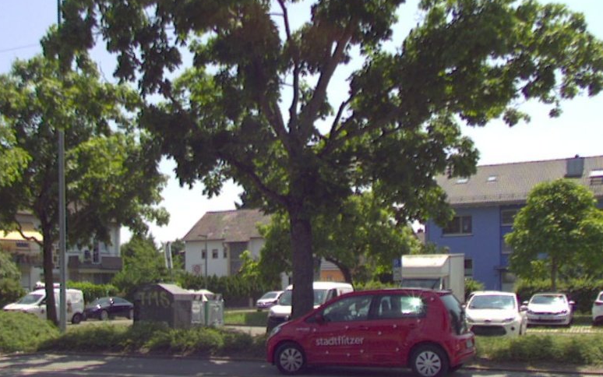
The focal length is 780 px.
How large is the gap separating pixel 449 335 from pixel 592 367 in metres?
3.20

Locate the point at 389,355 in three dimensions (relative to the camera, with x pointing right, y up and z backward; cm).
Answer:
(142, -266, -1275)

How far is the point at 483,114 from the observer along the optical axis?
18.7 metres

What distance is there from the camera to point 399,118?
1711 centimetres

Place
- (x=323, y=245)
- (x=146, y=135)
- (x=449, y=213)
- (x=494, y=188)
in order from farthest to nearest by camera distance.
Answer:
1. (x=494, y=188)
2. (x=323, y=245)
3. (x=449, y=213)
4. (x=146, y=135)

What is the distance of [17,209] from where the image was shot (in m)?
28.4

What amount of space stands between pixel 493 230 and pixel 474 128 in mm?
32648

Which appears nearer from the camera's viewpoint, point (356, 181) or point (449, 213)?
point (356, 181)

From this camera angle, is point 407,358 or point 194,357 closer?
point 407,358

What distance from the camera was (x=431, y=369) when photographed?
12.5m

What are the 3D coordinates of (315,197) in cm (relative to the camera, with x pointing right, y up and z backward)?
(26, -20, -1676)

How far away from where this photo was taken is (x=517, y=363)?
1452 cm

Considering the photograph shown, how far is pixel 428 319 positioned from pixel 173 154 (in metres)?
6.32

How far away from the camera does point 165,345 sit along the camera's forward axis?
1707cm

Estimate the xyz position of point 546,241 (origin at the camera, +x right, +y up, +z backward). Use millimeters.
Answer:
(11155, -2444, -37518)

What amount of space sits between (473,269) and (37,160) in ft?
112

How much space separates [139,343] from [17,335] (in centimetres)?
350

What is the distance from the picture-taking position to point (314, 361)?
43.4 ft

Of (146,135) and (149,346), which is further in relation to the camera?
(149,346)

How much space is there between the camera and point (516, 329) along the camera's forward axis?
21.7 metres

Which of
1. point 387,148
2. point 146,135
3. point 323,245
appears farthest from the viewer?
point 323,245

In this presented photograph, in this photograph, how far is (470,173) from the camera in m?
16.7

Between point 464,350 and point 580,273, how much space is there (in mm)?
34295
